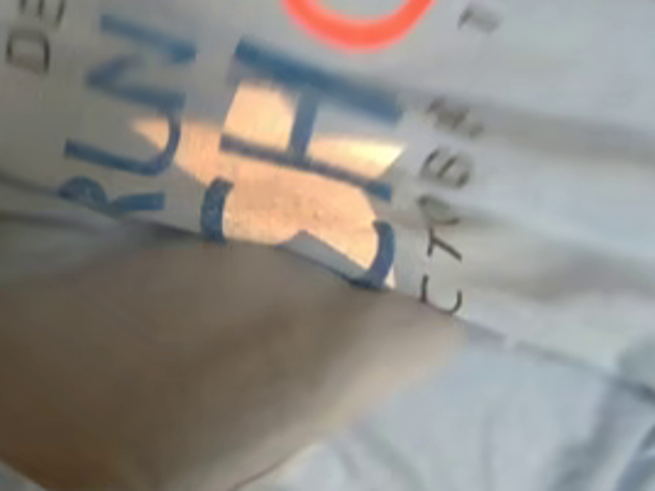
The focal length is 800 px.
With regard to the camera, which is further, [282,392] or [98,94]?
[282,392]

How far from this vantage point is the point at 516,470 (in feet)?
1.008

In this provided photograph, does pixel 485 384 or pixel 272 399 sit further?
pixel 485 384

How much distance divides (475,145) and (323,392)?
0.098 meters

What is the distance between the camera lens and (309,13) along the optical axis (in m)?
0.272

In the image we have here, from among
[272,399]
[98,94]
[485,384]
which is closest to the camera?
[98,94]

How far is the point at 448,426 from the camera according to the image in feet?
0.975

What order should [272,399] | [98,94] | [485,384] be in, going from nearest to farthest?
[98,94] < [272,399] < [485,384]

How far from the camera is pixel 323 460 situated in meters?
0.284

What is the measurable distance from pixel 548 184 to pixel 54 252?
0.167m

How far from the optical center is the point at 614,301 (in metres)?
0.299

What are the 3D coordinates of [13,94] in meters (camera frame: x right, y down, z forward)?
(-0.100, -0.049, 0.242)

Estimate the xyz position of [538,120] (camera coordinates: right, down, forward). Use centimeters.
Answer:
(7.1, -4.3, 29.8)

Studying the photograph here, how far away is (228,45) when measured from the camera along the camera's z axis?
262 millimetres

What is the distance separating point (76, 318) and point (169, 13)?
10.5 centimetres

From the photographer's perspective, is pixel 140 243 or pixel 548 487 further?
pixel 548 487

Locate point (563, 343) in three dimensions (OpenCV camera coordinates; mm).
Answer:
(80, 34, 300)

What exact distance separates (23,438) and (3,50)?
0.129 meters

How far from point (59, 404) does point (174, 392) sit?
3.9 centimetres

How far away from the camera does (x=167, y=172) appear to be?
254mm

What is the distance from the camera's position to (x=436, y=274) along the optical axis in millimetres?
278

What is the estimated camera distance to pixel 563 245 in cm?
29.1

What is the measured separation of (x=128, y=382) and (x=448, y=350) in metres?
0.112
